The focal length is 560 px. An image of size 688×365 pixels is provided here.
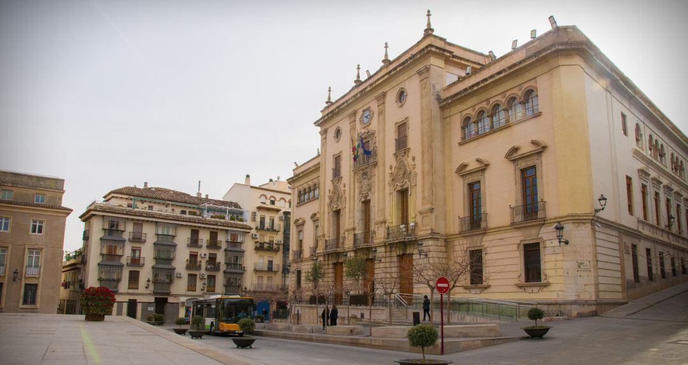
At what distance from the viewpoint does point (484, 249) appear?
2875 centimetres

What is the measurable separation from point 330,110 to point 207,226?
23.5 m

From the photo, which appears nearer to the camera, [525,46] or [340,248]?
[525,46]

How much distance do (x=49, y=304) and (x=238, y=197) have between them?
26.2m

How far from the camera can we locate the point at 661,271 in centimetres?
3080

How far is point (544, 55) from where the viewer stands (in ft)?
86.0

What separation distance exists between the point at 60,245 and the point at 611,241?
148 feet

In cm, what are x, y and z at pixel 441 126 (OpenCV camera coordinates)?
(585, -337, 3325)

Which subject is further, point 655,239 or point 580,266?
point 655,239

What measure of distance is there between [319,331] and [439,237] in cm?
844

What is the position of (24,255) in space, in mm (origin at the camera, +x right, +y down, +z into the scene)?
(-27683, 6376, 48156)

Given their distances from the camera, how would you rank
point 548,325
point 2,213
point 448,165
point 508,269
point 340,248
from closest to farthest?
point 548,325 → point 508,269 → point 448,165 → point 340,248 → point 2,213

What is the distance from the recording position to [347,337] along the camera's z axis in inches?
909

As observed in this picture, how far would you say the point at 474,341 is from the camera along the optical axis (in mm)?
18000

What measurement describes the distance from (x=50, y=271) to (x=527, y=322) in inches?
1661

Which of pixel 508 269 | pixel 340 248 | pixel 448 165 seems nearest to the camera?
pixel 508 269

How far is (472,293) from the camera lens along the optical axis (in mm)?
29031

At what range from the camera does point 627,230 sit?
27219 mm

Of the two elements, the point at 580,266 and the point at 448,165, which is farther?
the point at 448,165

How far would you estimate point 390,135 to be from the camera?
120 ft

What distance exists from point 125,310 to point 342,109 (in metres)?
29.1

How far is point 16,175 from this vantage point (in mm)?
49812

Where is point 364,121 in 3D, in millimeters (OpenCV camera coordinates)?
(1490, -4379, 40000)
